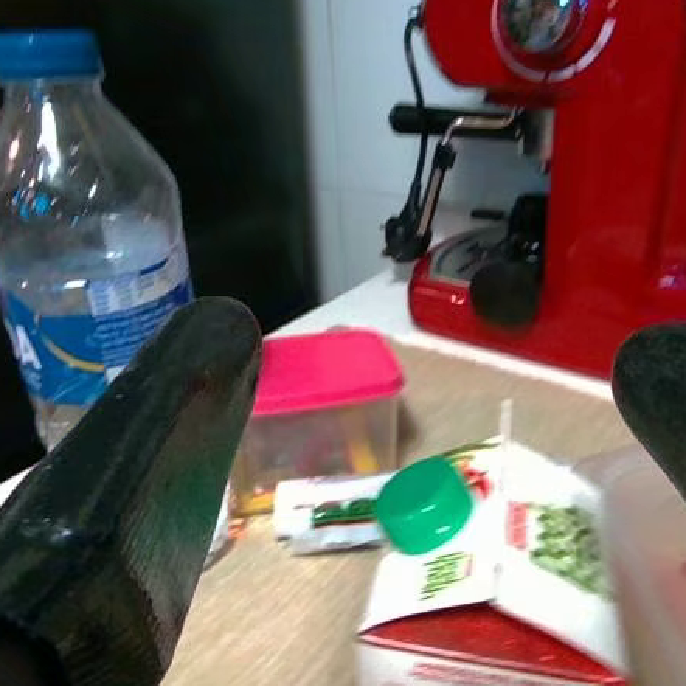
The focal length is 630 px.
Q: Suppose the fingers open to 2 inches. Is the green cap at pixel (424, 505) narrow enough to slip between them?
A: Yes
Q: Right or left? Which way must the small carton at pixel (506, 606) be moved for it to appear horizontally centred in the photo?
A: Left
